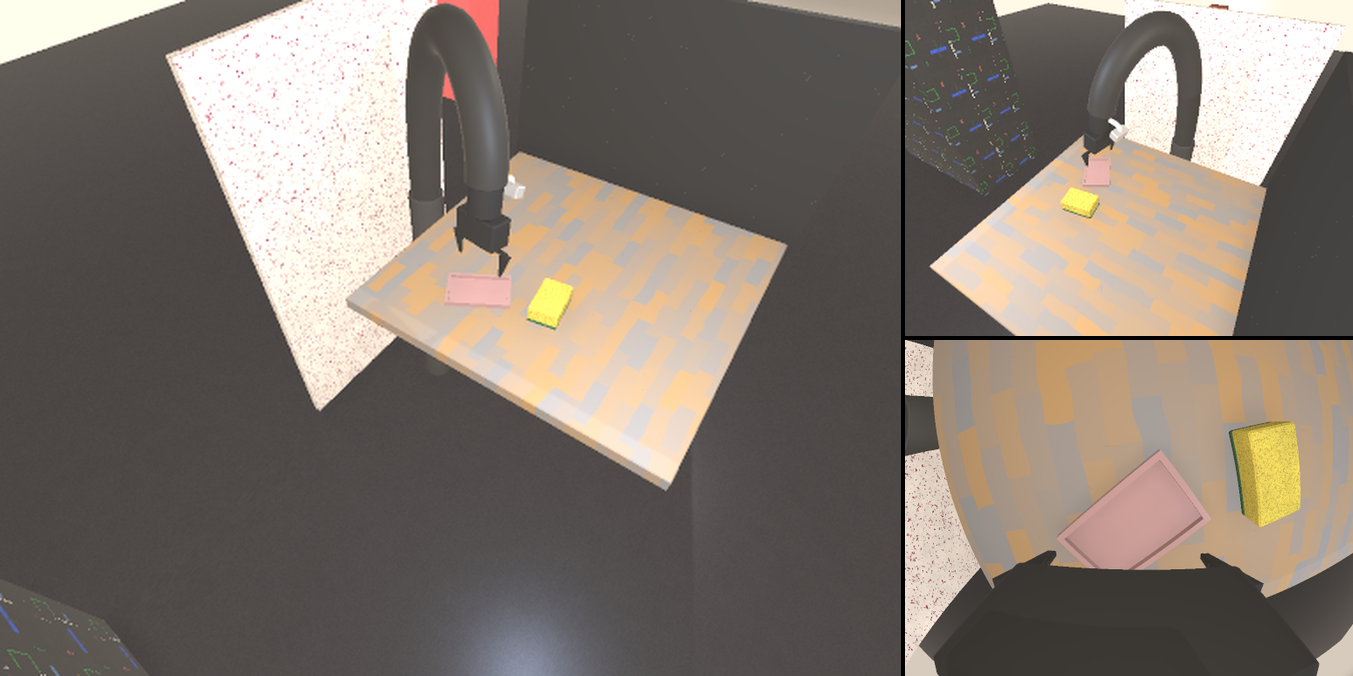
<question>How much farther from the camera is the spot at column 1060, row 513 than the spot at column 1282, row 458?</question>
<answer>Approximately 2in</answer>
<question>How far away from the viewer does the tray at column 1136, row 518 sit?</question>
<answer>Approximately 8in</answer>
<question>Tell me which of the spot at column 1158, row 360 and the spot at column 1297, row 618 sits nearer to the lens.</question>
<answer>The spot at column 1158, row 360</answer>
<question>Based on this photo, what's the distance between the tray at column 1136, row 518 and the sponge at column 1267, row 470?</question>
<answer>Approximately 5in</answer>
